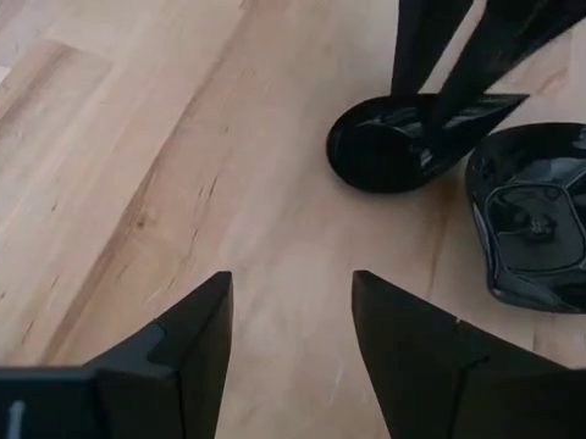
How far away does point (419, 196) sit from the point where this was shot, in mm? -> About 195 millimetres
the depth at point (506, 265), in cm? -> About 16 centimetres
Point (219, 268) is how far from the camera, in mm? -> About 168 millimetres
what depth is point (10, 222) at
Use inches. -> About 6 inches
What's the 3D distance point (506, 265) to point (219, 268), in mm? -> About 115 millimetres
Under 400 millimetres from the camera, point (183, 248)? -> Yes
